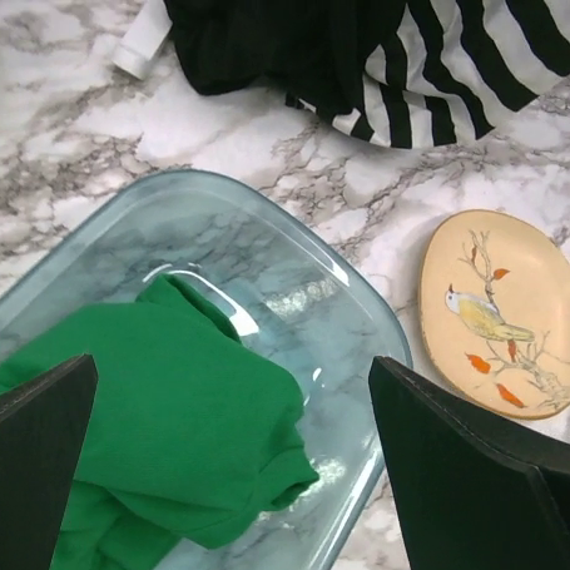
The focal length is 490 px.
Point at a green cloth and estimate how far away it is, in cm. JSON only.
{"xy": [192, 450], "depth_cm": 26.2}
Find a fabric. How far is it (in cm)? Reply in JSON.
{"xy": [404, 74], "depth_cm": 43.5}
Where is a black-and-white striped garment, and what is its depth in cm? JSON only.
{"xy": [462, 63], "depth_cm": 38.8}
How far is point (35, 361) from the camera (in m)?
0.27
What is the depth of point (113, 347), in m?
0.28
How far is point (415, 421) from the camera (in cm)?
11.1
